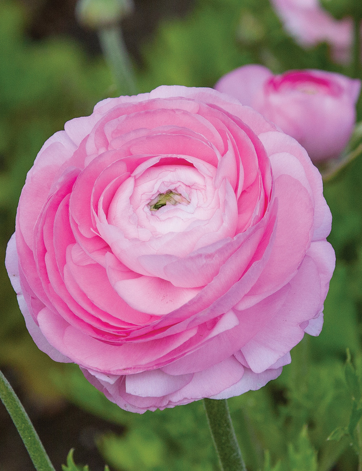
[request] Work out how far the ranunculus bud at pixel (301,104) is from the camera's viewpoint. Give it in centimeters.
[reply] Looks like 33 cm.
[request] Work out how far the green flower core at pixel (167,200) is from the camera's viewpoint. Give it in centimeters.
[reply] Looks like 23 cm.
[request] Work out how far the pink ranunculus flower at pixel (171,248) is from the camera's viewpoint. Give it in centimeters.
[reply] Looks like 21 cm.
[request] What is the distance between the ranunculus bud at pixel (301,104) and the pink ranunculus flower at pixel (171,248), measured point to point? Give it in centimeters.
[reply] About 14 cm apart.
